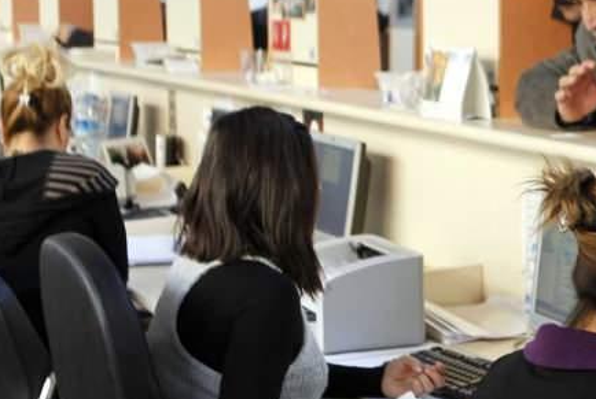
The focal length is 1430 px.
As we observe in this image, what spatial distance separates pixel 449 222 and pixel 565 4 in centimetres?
56

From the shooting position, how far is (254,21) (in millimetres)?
6558

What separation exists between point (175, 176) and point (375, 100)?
1548mm

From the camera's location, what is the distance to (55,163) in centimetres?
321

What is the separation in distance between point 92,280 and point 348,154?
1446 millimetres

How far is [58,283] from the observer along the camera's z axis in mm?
2287

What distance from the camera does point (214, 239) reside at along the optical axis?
2.29 meters

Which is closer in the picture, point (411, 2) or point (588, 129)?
point (588, 129)

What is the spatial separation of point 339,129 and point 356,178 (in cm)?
36

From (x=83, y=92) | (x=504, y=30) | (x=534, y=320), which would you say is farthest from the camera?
(x=83, y=92)

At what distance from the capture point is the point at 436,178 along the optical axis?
3.34 metres

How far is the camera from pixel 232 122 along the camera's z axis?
2.35 meters

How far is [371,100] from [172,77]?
140 cm

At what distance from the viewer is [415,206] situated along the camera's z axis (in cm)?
344

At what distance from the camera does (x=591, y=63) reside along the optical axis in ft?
9.24

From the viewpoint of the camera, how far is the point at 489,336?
110 inches

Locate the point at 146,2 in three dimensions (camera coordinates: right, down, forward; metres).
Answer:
(-0.63, -0.83, 6.00)

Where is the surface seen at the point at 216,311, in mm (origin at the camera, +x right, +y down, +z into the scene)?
(-128, 176, 2242)

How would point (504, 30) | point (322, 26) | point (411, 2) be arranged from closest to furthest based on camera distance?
point (504, 30)
point (322, 26)
point (411, 2)

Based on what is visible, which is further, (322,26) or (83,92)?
(83,92)

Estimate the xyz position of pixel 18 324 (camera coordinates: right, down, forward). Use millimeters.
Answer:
(-551, 246, 2834)

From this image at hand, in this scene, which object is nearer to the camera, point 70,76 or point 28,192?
point 28,192

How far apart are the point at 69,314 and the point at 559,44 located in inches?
56.8
